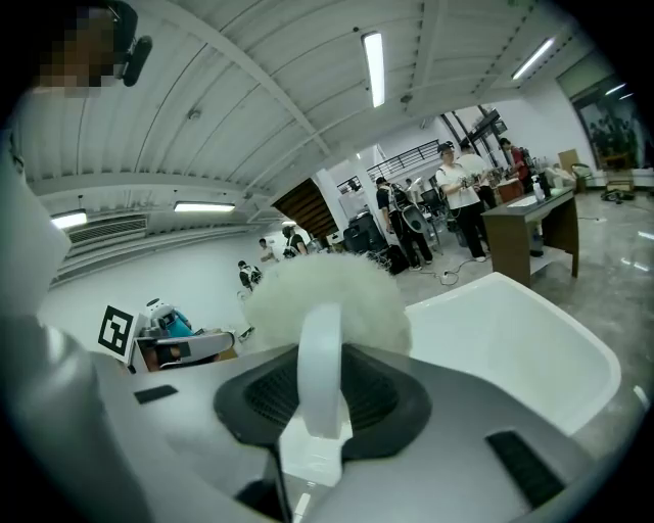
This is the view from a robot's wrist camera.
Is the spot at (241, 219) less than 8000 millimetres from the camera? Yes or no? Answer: yes
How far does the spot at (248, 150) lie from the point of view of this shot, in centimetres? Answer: Somewhere near 180.2 centimetres.
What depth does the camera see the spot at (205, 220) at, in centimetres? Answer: Close to 279.6 centimetres.
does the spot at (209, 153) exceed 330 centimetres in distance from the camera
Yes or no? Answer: no
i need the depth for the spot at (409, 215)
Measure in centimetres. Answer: Approximately 207.8 centimetres.
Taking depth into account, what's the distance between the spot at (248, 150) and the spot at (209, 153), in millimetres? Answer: ~574 millimetres
